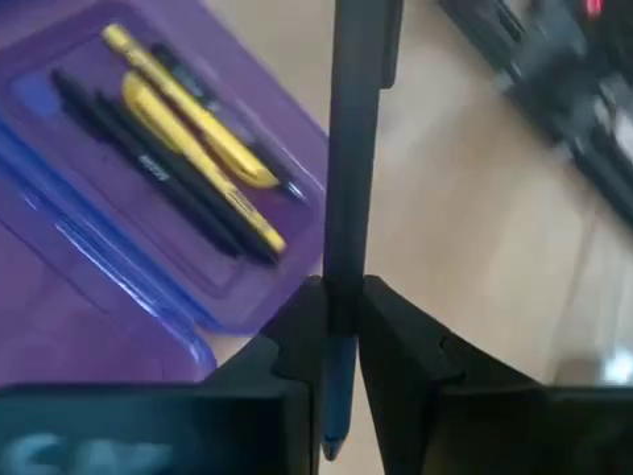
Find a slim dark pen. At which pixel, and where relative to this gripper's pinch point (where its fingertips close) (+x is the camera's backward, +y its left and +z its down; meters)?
(354, 157), offset (0.023, -0.001, -0.034)

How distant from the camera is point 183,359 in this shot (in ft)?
0.69

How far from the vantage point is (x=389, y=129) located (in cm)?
35.3

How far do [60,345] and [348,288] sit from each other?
0.15 meters

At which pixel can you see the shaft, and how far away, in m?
(342,285), 0.098 m

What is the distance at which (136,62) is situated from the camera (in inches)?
9.52

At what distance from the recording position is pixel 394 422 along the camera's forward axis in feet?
0.25

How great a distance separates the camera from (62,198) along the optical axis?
0.20 m

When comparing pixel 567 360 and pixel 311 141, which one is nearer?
pixel 311 141

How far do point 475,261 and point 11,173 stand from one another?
324mm

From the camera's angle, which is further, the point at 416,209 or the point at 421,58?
the point at 421,58

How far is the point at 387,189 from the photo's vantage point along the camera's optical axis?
33.1 centimetres

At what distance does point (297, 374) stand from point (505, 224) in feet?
1.23

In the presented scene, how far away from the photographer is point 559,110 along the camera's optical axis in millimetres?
467

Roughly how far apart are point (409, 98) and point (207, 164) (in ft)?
0.70

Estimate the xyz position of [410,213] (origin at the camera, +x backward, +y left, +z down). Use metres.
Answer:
(-0.337, -0.073, -0.019)

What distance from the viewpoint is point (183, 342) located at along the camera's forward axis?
214 millimetres

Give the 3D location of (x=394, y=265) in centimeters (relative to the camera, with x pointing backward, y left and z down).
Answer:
(-31.1, -5.6, 2.0)

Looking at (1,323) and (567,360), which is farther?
(567,360)
